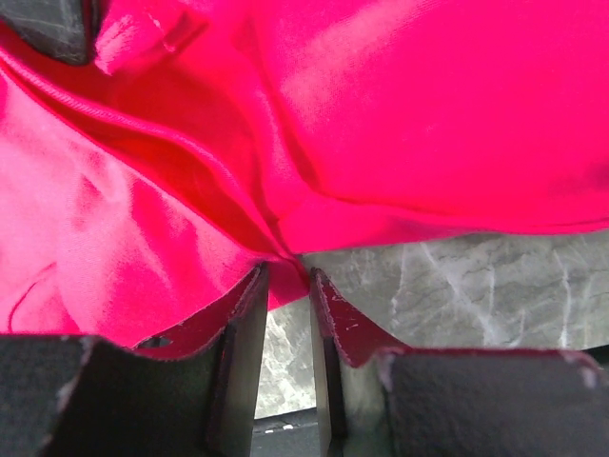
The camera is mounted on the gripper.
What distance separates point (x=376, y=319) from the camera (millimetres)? 152 mm.
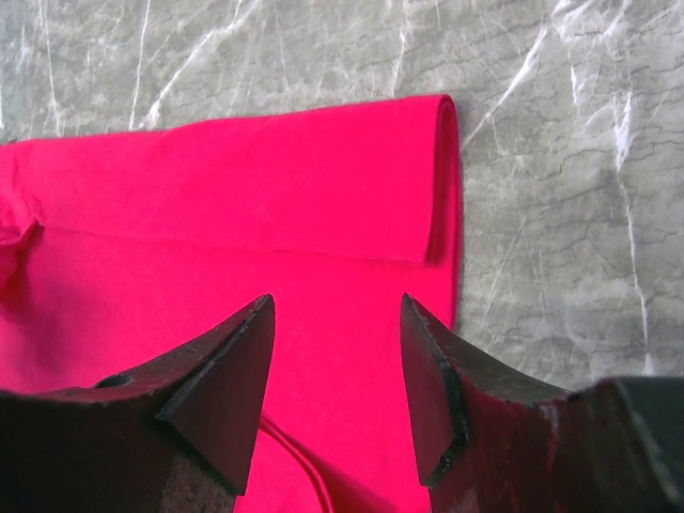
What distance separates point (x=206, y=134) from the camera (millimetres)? 278 mm.
